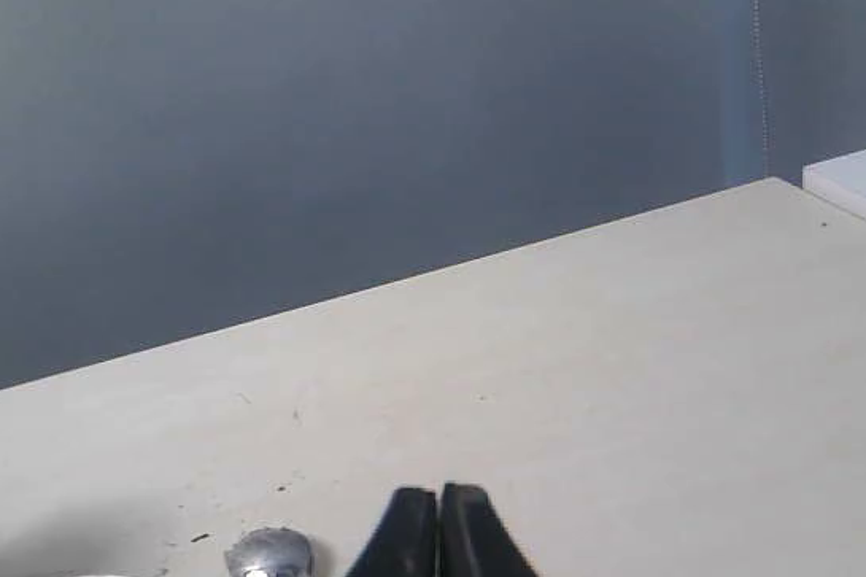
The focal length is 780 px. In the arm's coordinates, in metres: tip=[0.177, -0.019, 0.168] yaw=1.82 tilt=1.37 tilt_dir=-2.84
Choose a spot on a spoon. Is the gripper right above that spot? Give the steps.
Spoon: pixel (270, 560)
Going straight down, the gripper lands: below the picture
Gap right in the picture ≈ -0.139 m
Gap up in the picture ≈ 0.200 m
Picture right, in the arm's axes = (cos(yaw), sin(yaw)) = (cos(1.82), sin(1.82)) = (-0.247, 0.969)
Picture up, in the arm's axes = (-sin(yaw), cos(yaw)) = (-0.969, -0.247)
Move = gap right × picture right + gap up × picture up = -0.139 × (-0.247, 0.969) + 0.200 × (-0.969, -0.247) = (-0.159, -0.184) m
Target = tip + move = (0.177, -0.019) + (-0.159, -0.184) = (0.018, -0.203) m
Length of the move = √((-0.159)² + (-0.184)²) = 0.243 m
Lined up (within 0.02 m)? 0.243 ≥ 0.02, so no
